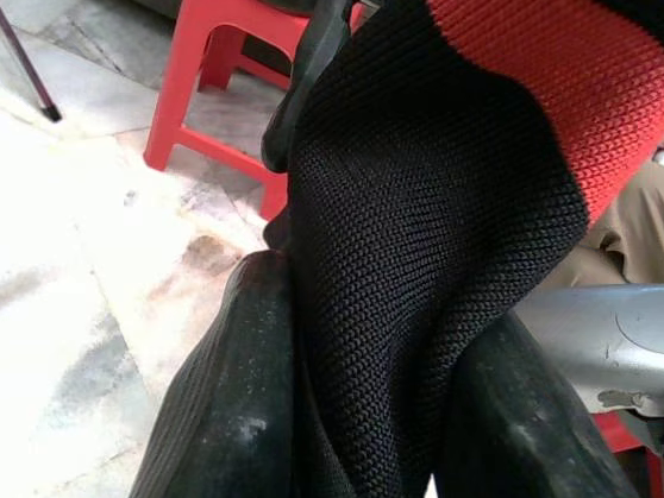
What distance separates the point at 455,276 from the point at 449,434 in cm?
2.1

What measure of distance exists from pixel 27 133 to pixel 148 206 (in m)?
0.27

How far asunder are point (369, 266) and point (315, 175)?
0.055 feet

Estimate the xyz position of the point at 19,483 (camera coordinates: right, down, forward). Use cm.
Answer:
(-42.6, 32.0, 63.9)

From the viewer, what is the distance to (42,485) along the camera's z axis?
647mm

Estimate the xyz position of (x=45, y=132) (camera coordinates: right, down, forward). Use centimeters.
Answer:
(-57.1, -23.3, 93.1)

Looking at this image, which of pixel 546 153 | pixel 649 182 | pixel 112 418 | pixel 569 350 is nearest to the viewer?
pixel 546 153

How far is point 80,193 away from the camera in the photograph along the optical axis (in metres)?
0.89

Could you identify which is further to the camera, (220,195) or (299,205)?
(220,195)

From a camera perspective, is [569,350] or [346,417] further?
[569,350]

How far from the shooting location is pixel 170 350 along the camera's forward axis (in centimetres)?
81.0

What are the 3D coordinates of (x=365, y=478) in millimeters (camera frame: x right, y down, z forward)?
(4, 29, 61)

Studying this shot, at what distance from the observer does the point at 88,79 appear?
3.409 ft

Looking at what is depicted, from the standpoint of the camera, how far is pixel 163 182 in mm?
980

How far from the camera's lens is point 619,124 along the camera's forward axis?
0.06 m

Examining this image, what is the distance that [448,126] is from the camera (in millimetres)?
67

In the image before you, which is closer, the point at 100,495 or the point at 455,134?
the point at 455,134

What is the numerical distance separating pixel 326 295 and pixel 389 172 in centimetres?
1.9

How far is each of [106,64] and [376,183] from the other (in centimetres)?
121.3

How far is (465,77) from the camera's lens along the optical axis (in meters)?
0.06

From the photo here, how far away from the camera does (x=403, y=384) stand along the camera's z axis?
64 mm

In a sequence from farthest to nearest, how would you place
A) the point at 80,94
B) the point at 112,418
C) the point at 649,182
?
the point at 80,94
the point at 112,418
the point at 649,182
